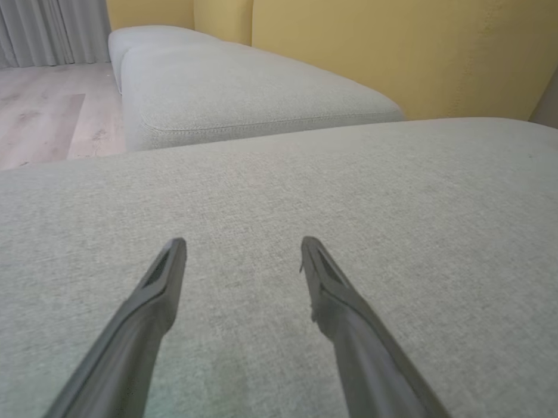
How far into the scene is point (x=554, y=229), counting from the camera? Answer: The depth is 20.5 centimetres.
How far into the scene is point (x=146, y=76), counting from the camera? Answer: The depth is 68.4 centimetres.
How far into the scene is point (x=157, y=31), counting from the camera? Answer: The depth is 162.0 centimetres.
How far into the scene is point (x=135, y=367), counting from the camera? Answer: The depth is 5.8 centimetres.
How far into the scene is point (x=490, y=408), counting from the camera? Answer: The depth is 10.7 centimetres.
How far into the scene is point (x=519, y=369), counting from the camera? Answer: The depth is 12.0 centimetres.
